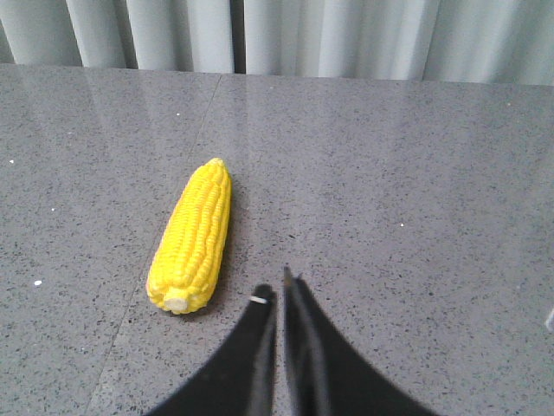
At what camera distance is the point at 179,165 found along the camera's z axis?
0.475 m

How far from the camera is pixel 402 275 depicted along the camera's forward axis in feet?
1.171

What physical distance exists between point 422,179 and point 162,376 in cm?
32.4

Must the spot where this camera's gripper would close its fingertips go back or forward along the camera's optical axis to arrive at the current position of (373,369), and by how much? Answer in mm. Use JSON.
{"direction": "back", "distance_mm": 43}

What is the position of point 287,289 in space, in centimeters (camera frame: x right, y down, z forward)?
(0.4, 2.4, 11.1)

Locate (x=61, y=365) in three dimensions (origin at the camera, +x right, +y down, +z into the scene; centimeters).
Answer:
(-14.4, 11.3, 29.1)

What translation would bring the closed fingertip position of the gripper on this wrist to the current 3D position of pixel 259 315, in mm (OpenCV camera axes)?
(-6, -7, -24)

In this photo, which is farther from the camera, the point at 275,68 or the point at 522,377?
the point at 275,68

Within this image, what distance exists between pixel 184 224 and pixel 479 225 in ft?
0.897

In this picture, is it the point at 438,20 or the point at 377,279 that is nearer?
the point at 377,279

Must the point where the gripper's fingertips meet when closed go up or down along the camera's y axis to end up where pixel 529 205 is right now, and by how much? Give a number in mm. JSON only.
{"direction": "up", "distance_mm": 24}

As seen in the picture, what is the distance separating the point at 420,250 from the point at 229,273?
6.66 inches

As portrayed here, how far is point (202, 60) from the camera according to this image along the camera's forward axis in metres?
0.673

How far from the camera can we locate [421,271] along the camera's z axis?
14.17 inches

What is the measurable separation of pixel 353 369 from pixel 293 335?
0.019 metres

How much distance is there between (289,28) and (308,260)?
0.418m

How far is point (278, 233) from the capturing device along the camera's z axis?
394 millimetres

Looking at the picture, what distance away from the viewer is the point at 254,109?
582 mm

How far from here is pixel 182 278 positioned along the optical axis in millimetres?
295

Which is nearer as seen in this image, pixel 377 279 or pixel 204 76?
pixel 377 279

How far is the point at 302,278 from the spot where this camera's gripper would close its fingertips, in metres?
0.239

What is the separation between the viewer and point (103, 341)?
1.001 feet

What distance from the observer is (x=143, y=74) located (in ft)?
2.176

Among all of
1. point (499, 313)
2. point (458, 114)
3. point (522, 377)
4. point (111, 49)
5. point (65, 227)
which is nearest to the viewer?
point (522, 377)

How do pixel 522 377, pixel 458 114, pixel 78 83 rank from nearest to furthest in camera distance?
pixel 522 377, pixel 458 114, pixel 78 83

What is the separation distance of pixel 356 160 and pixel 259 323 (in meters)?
0.416

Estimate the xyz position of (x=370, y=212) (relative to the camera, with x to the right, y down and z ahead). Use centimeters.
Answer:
(9.5, 1.4, 41.8)
